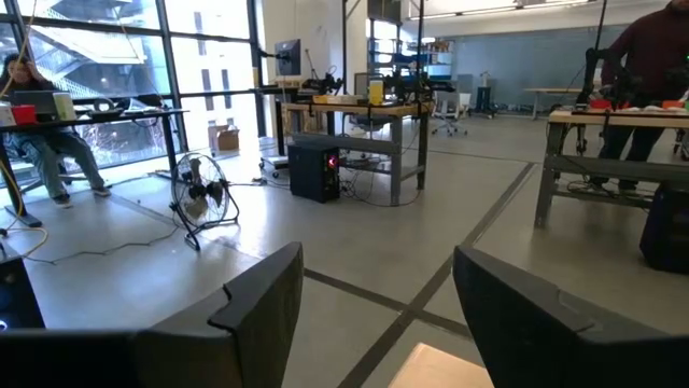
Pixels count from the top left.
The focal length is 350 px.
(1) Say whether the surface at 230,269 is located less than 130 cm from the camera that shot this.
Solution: No.
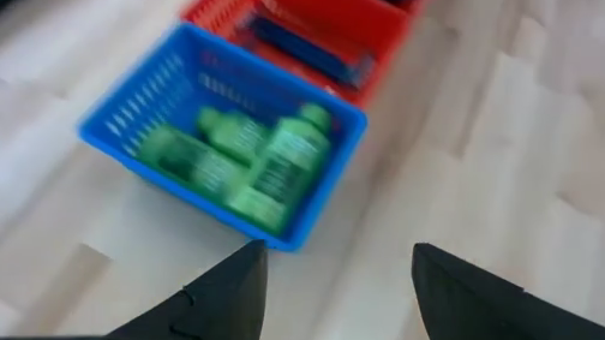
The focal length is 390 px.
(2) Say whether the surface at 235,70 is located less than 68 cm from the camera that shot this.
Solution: Yes.
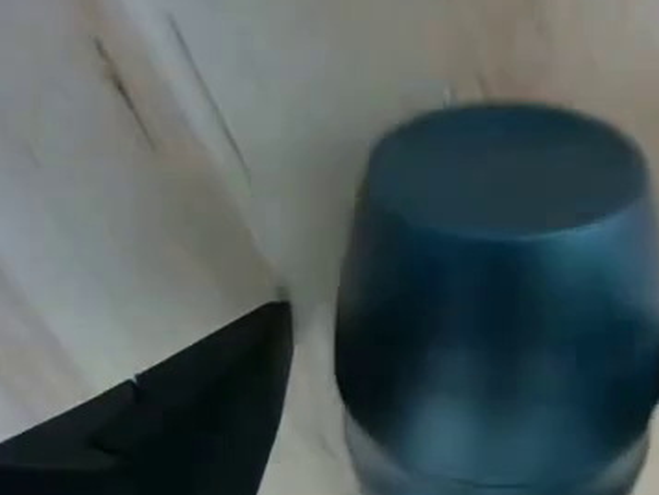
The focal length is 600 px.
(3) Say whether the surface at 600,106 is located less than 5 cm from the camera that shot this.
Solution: No.
